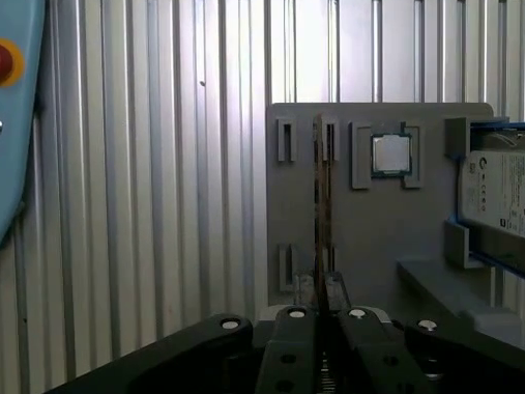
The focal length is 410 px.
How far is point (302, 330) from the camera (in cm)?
10.4
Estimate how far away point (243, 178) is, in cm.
36.4
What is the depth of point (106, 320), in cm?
36.1
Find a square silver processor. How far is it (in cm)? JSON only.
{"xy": [389, 147], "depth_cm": 35.1}
